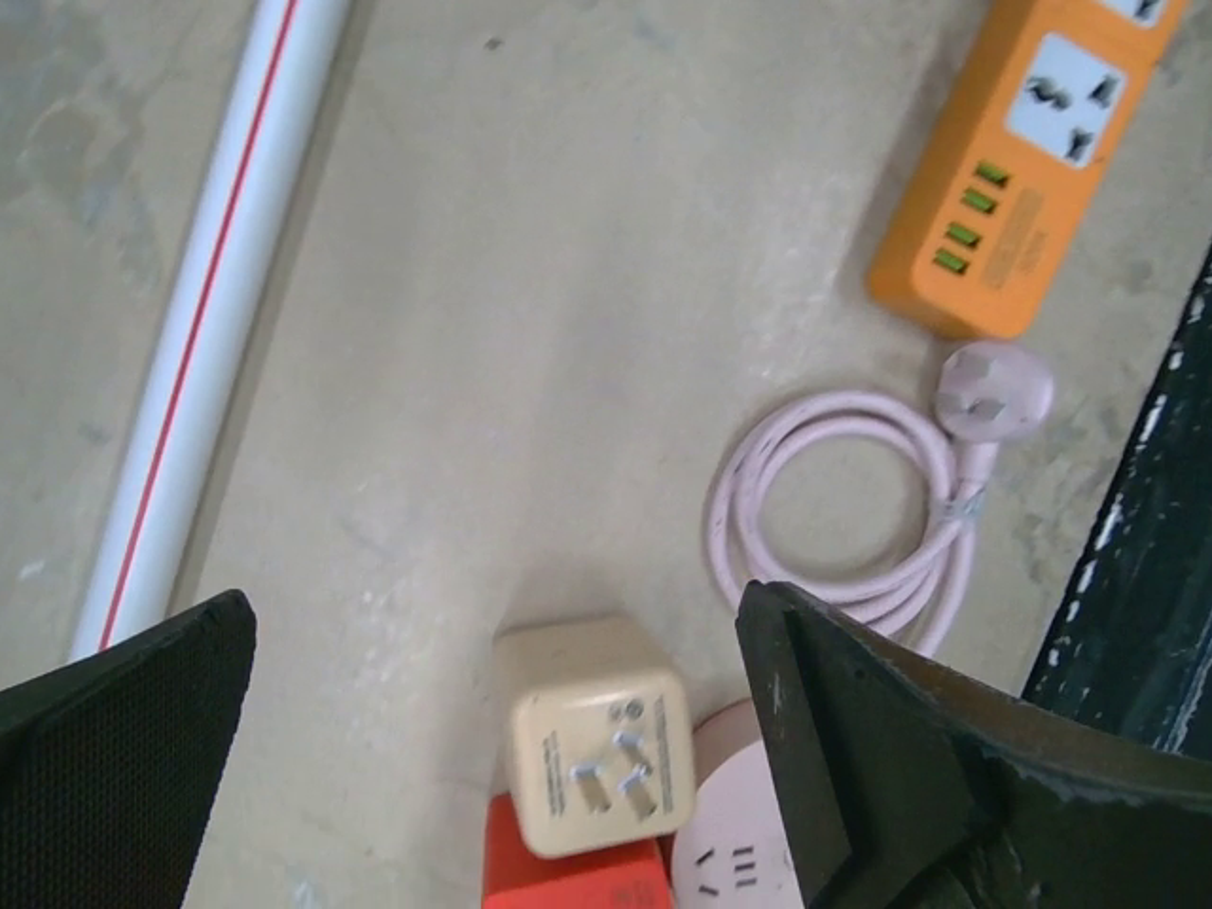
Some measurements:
After a 180-degree roll of the camera about its lens axis, is the orange power strip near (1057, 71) pictured to the right or left of the beige cube adapter?
Answer:
left
A guess about which side of the beige cube adapter the orange power strip is on turned out incorrect. Which side was guessed, left or right?
Answer:
left
If a level laser beam moves downward across the image from its top, which of the beige cube adapter or the orange power strip does it cross first?
Answer:
the orange power strip
